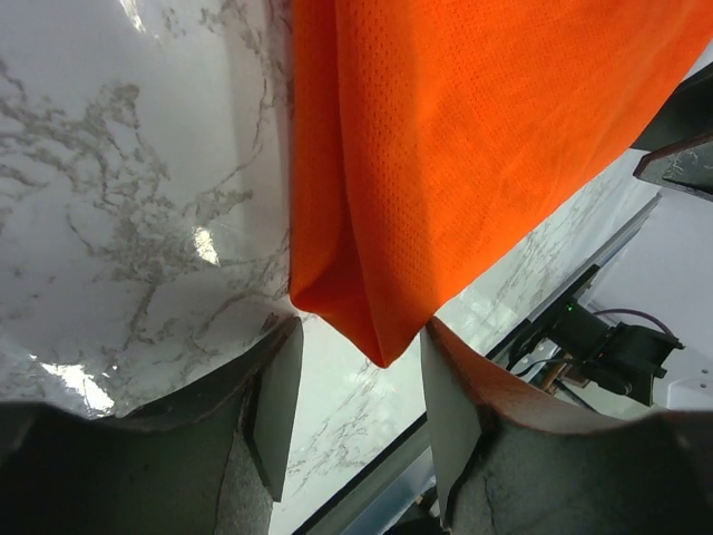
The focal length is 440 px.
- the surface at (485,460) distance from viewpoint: 0.069 m
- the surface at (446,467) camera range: 0.101 m
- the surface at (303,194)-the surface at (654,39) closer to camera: The surface at (303,194)
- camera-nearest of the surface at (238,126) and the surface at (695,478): The surface at (695,478)
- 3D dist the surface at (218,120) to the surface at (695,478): 0.086 m
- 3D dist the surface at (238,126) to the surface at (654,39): 0.166 m
